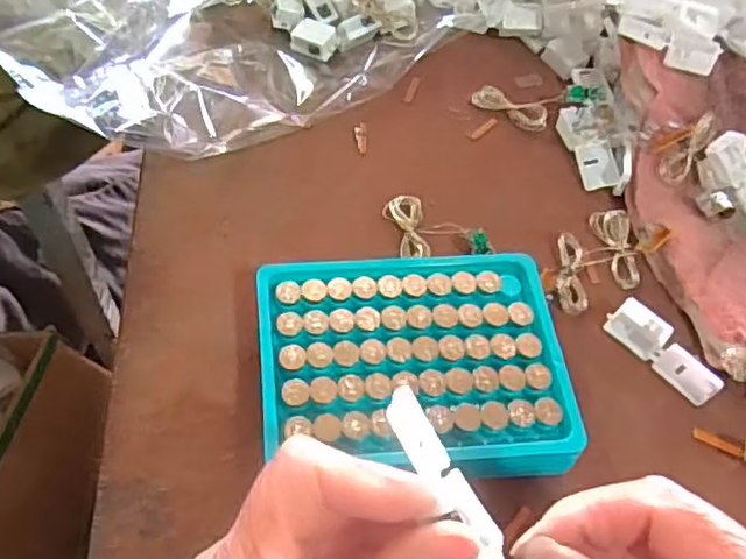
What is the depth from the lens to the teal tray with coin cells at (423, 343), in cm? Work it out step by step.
Edge pixels: (258, 368), (569, 370)
True span across the view: about 14.1 cm
Apparent span = sqrt((569 - 258)^2 + (370 - 368)^2) = 311 px
Focal length: about 690 px
Distance = focal length * true span / apparent span = 690 * 14.1 / 311 = 31.3 cm
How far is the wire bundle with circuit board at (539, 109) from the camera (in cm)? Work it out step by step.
Edge pixels: (469, 103), (599, 101)
True span across the view: about 7.8 cm
Apparent span = sqrt((599 - 469)^2 + (103 - 101)^2) = 130 px
Distance = focal length * true span / apparent span = 690 * 7.8 / 130 = 41.4 cm
